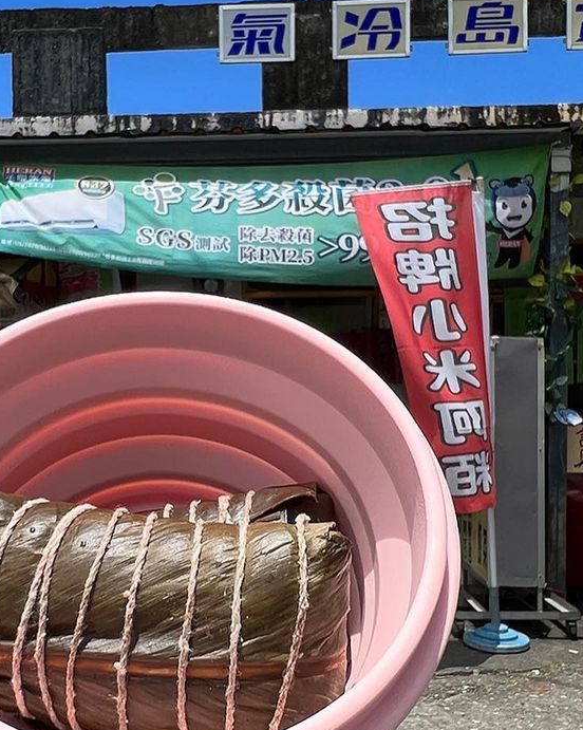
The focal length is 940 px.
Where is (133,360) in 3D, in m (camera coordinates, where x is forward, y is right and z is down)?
(1.18, -0.20, -0.01)

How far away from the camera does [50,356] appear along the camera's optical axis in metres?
1.13

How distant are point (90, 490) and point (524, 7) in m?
11.0

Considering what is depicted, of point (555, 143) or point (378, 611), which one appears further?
point (555, 143)

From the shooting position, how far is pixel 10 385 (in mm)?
1114

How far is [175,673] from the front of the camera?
0.84 meters

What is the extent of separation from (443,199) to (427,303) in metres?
0.55

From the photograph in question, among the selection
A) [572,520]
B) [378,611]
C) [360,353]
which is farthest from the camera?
[360,353]

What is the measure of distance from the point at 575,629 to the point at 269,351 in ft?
15.8

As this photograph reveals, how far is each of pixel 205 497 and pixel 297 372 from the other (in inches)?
10.7

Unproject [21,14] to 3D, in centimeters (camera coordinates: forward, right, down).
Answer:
(1496, -436, -565)

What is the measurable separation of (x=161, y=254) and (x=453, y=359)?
192cm

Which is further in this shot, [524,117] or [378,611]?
[524,117]

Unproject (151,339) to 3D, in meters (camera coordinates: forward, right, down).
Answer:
(1.17, -0.18, -0.03)

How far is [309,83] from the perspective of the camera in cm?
1382

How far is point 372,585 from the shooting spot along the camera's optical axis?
42.8 inches

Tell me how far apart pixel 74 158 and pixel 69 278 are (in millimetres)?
1499

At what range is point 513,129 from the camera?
18.7 ft

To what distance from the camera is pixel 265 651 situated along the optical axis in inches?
33.6

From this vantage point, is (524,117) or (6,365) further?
(524,117)

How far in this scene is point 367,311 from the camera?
830 centimetres

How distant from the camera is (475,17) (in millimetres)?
11100

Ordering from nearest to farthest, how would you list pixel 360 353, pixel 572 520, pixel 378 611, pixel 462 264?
1. pixel 378 611
2. pixel 462 264
3. pixel 572 520
4. pixel 360 353
